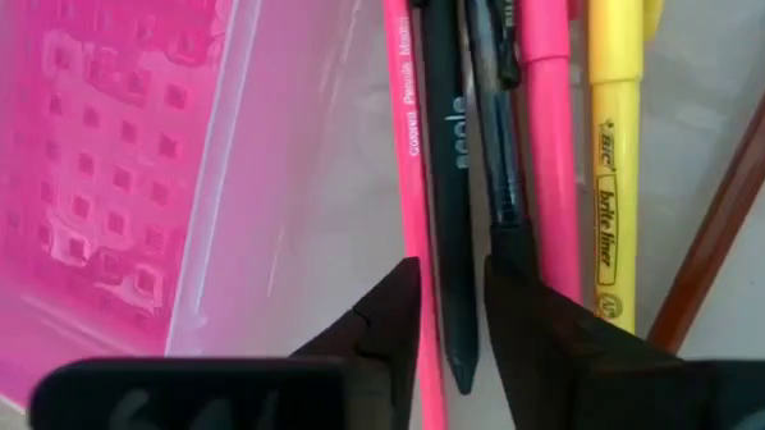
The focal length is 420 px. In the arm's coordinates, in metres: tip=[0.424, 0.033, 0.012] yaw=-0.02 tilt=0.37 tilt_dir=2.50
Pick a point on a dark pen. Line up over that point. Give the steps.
Dark pen: pixel (447, 161)
Spot straight below the gripper: (450, 271)
Gap right in the picture ~ -0.001 m
Gap up in the picture ~ 0.029 m
Picture right, in the arm's axes = (cos(yaw), sin(yaw)) = (cos(-0.02), sin(-0.02)) = (1.000, -0.020)
Picture up, in the arm's axes = (-sin(yaw), cos(yaw)) = (0.020, 1.000)
Move = gap right * picture right + gap up * picture up = -0.001 * (1.000, -0.020) + 0.029 * (0.020, 1.000) = (0.000, 0.029) m
Target = tip + move = (0.424, 0.033) + (0.000, 0.029) = (0.424, 0.062) m
Length of the move = sqrt(0.000**2 + 0.029**2) = 0.029 m
Lined up before the move (within 0.02 m)? 0.029 >= 0.02, so no
